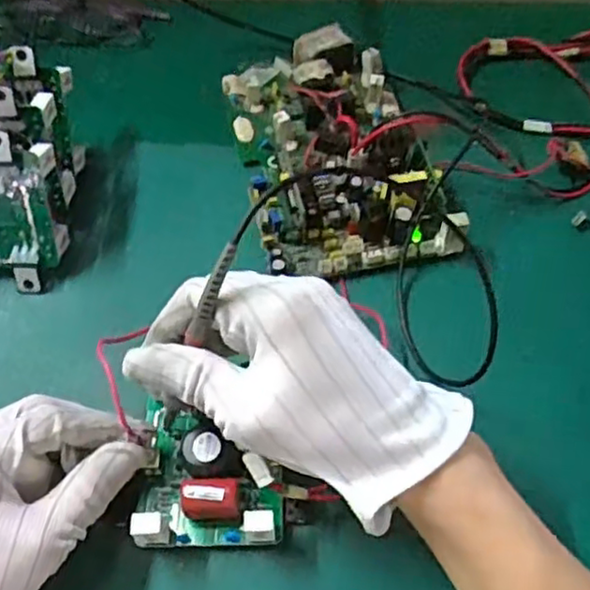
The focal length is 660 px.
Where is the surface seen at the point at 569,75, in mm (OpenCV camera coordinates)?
(211, -168, 513)

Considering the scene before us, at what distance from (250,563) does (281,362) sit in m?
0.123

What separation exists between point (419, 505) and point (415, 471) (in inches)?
0.57

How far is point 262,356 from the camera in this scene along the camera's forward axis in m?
0.267

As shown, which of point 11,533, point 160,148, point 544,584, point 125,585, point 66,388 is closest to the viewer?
point 544,584

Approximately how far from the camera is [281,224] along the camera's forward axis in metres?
0.424

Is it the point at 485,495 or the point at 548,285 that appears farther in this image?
the point at 548,285

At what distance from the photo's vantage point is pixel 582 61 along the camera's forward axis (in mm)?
528

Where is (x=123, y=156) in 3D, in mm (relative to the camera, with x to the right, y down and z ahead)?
(-121, -97, 468)

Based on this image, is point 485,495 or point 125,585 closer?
point 485,495

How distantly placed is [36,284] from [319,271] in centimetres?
17.5

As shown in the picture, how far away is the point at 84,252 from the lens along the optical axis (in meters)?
0.426

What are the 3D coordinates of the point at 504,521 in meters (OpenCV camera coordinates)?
(0.079, 0.086, 0.249)

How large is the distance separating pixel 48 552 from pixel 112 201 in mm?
240

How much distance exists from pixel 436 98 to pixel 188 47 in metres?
0.203

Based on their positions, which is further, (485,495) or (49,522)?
(49,522)

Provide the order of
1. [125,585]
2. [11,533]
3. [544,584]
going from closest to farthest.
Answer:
[544,584], [11,533], [125,585]

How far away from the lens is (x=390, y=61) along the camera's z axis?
21.08 inches

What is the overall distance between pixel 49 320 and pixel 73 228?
67 mm

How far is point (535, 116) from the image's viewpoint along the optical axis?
501mm

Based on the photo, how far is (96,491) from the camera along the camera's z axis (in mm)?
302

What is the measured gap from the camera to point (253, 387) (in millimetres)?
268

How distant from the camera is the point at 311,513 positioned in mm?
336
